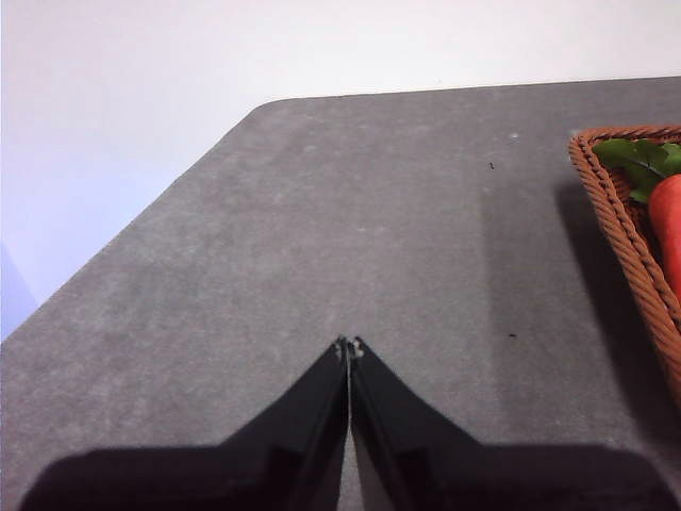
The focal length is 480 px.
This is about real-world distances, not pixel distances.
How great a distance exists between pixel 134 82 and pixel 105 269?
0.505 metres

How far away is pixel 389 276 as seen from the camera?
0.355 meters

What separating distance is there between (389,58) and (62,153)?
0.590 m

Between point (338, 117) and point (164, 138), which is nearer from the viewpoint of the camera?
point (338, 117)

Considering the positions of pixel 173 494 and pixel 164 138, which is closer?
pixel 173 494

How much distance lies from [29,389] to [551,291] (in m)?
0.339

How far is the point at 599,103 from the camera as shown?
1.984ft

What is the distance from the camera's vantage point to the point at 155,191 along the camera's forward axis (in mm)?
876

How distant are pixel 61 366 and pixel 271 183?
274 mm

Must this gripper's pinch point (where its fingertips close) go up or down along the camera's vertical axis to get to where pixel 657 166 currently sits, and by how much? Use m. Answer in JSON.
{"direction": "up", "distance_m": 0.091}

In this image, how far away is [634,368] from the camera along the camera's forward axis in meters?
0.261

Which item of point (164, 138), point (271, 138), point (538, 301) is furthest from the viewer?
point (164, 138)

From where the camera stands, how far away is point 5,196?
88.6 cm

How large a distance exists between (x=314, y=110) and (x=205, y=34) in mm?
205

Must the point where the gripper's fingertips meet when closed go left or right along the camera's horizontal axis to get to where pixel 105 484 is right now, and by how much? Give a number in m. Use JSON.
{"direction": "left", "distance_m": 0.026}

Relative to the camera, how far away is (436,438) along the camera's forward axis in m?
0.080

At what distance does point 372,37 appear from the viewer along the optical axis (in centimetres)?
71.3

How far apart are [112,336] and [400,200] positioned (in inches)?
10.44

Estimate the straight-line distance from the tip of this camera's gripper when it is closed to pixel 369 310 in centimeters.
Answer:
19.4

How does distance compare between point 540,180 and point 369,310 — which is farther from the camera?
point 540,180

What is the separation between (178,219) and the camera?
47.4cm

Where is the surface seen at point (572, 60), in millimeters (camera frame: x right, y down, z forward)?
(315, -275, 681)

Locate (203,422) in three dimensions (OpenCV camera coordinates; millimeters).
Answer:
(-79, 90, 264)

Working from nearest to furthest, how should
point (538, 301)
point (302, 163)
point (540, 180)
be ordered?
point (538, 301) < point (540, 180) < point (302, 163)

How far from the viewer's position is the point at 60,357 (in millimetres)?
323

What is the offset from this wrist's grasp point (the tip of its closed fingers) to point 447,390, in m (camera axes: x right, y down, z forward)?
(0.054, 0.046, 0.130)

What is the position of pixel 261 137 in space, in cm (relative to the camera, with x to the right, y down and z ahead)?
(-12.0, -16.3, 66.7)
